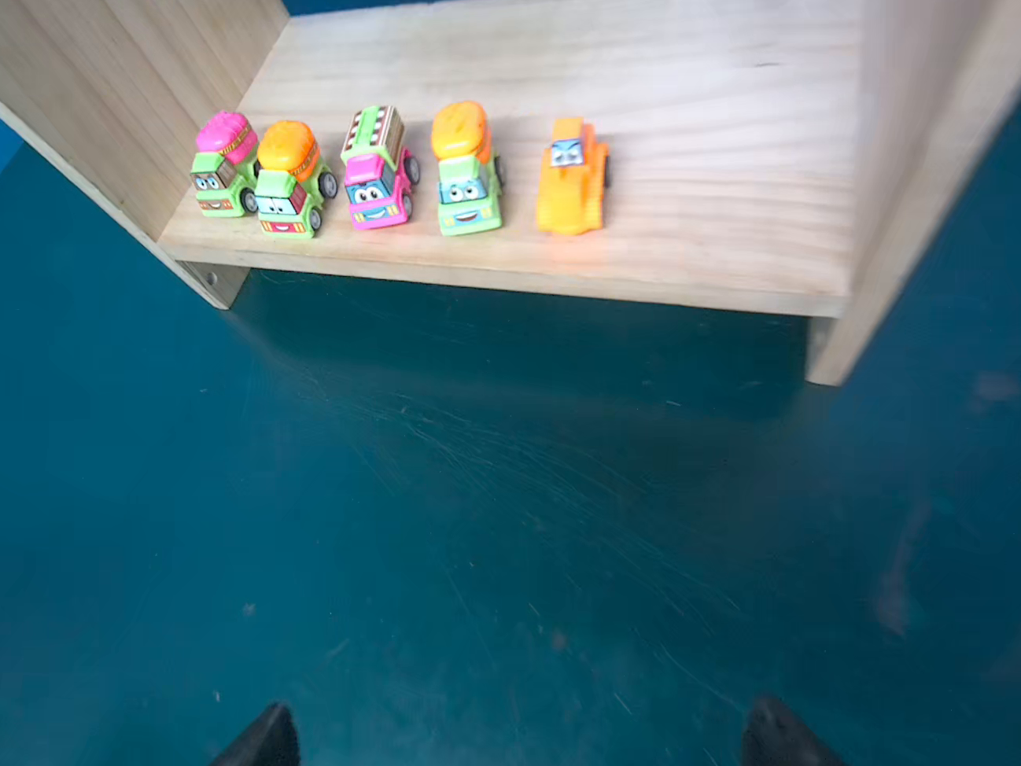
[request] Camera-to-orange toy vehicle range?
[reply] around 9.1in
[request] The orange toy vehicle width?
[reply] around 1.2in
